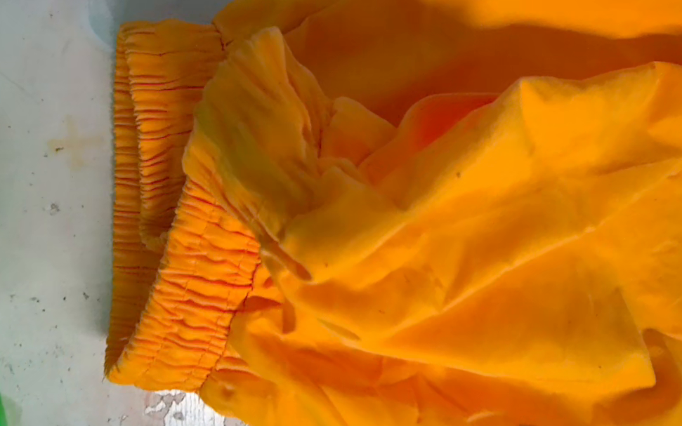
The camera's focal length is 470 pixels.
As far as I can tell, pixel (x=665, y=87) is 276 millimetres from the camera.
The Euclidean distance from pixel (x=87, y=67) to pixel (x=665, y=87) measures 297 millimetres.
Of pixel (x=371, y=306) and pixel (x=676, y=97), the shallower in depth is pixel (x=371, y=306).
Looking through the camera, pixel (x=658, y=385) is about 332 millimetres away.
